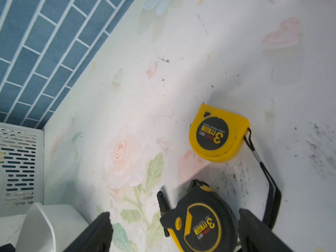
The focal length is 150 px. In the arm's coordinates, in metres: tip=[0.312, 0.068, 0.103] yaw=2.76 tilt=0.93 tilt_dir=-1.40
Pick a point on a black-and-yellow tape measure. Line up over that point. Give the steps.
Black-and-yellow tape measure: pixel (201, 224)
Going straight down, the gripper lands at: (211, 204)
Gap right in the picture ≈ -0.010 m
Gap up in the picture ≈ -0.017 m
Picture right, in the arm's axes = (cos(yaw), sin(yaw)) = (cos(2.76), sin(2.76)) = (-0.928, 0.372)
Picture up, in the arm's axes = (-sin(yaw), cos(yaw)) = (-0.372, -0.928)
Move = gap right × picture right + gap up × picture up = -0.010 × (-0.928, 0.372) + (-0.017) × (-0.372, -0.928) = (0.016, 0.012) m
Target = tip + move = (0.312, 0.068) + (0.016, 0.012) = (0.328, 0.080) m
Distance to move = √(0.016² + 0.012²) = 0.02000 m
Lined up before the move (within 0.02 m)? 0.02000 ≥ 0.02, so no
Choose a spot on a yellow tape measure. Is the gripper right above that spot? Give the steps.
Yellow tape measure: pixel (217, 134)
Going straight down, the gripper lands at: (211, 204)
Gap right in the picture ≈ 0.010 m
Gap up in the picture ≈ 0.063 m
Picture right, in the arm's axes = (cos(yaw), sin(yaw)) = (cos(2.76), sin(2.76)) = (-0.928, 0.372)
Picture up, in the arm's axes = (-sin(yaw), cos(yaw)) = (-0.372, -0.928)
Move = gap right × picture right + gap up × picture up = 0.010 × (-0.928, 0.372) + 0.063 × (-0.372, -0.928) = (-0.033, -0.055) m
Target = tip + move = (0.312, 0.068) + (-0.033, -0.055) = (0.279, 0.013) m
Distance to move = √((-0.033)² + (-0.055)²) = 0.064 m
Lined up (within 0.02 m)? 0.064 ≥ 0.02, so no
